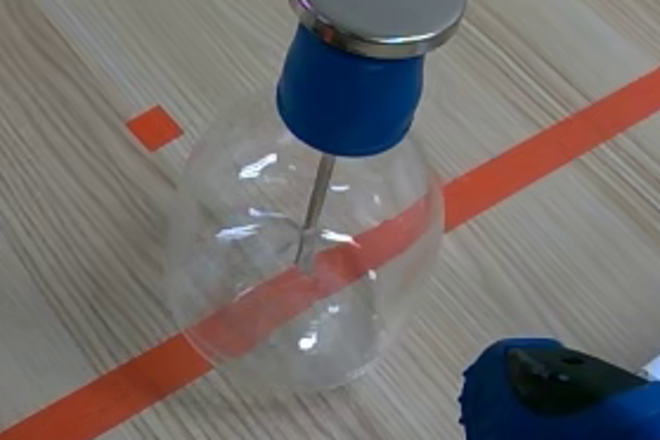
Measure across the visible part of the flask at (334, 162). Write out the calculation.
Actual size ~ 7.7 cm
Edge pixels: (230, 111), (440, 215)
Size in the image = sqrt((440 - 230)**2 + (215 - 111)**2) = 234 px
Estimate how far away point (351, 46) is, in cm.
22.8
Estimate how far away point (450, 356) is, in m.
0.363
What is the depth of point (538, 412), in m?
0.103
